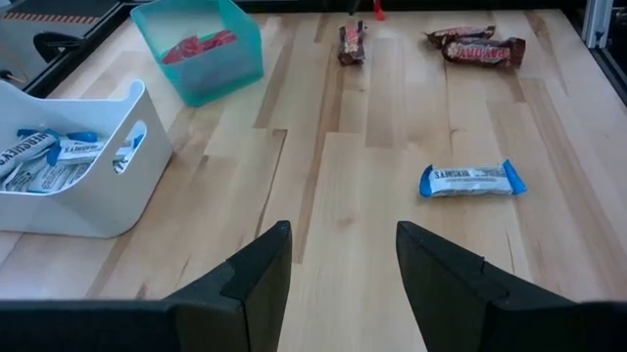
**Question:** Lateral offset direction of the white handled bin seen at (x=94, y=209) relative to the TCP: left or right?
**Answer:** Left

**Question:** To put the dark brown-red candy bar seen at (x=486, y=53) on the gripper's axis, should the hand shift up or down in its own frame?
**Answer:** Up

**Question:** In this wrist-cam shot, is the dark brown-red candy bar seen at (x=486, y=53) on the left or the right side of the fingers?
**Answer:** Right

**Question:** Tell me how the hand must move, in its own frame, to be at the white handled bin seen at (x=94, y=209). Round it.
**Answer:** 7 in left, 2 in down, 5 in forward

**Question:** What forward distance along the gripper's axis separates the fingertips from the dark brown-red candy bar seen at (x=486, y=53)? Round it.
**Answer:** 13 in

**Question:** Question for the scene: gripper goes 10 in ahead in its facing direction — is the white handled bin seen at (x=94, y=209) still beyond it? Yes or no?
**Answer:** No

